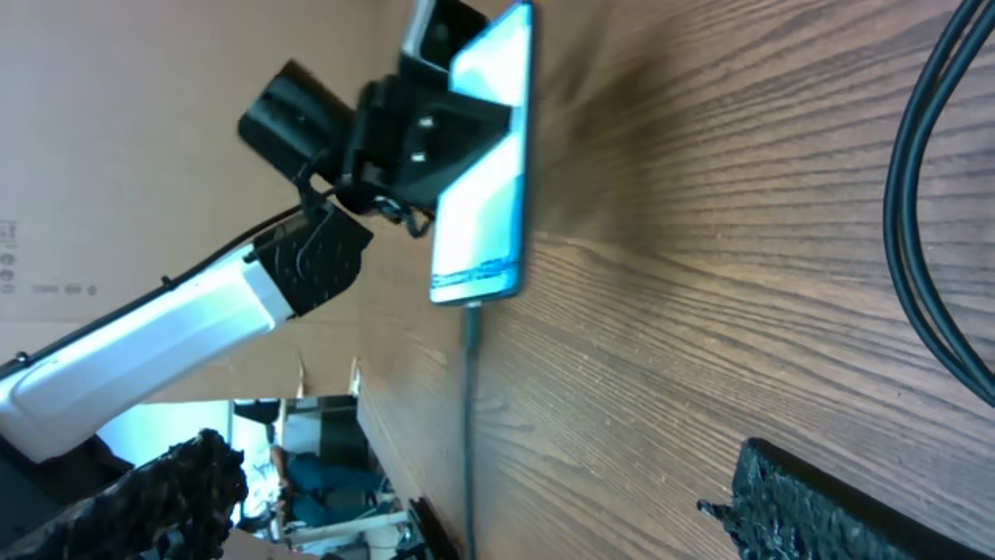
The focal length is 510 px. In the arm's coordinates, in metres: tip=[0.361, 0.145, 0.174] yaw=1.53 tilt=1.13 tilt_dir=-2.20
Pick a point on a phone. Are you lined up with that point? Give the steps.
Phone: at (478, 259)
Spot straight below the gripper: (931, 400)
Error right in the image ≈ -0.124 m
Error up in the image ≈ 0.058 m
Image right, in the arm's axes = (cos(yaw), sin(yaw)) = (cos(1.53), sin(1.53)) = (0.041, 0.999)
Image up, in the arm's axes = (-sin(yaw), cos(yaw)) = (-0.999, 0.041)
Move = error right × image right + error up × image up = -0.124 × (0.041, 0.999) + 0.058 × (-0.999, 0.041) = (-0.063, -0.121) m
New position = tip + move = (0.361, 0.145) + (-0.063, -0.121) = (0.298, 0.024) m
Length of the move = √((-0.063)² + (-0.121)²) = 0.136 m
Lined up (within 0.02 m)? 0.136 ≥ 0.02, so no
